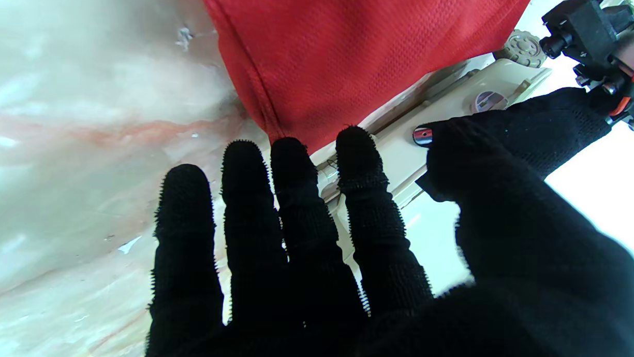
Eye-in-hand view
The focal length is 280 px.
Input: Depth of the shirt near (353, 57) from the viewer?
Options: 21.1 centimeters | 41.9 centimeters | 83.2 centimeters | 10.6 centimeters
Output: 10.6 centimeters
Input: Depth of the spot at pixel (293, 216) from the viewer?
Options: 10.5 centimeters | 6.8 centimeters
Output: 10.5 centimeters
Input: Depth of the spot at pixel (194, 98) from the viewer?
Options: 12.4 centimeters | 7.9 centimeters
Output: 12.4 centimeters
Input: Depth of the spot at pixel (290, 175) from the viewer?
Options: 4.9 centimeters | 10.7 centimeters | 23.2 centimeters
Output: 10.7 centimeters
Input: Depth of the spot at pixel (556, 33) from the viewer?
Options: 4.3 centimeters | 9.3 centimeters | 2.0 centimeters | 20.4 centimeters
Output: 20.4 centimeters
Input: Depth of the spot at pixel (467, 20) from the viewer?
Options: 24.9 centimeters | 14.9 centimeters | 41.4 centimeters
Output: 14.9 centimeters
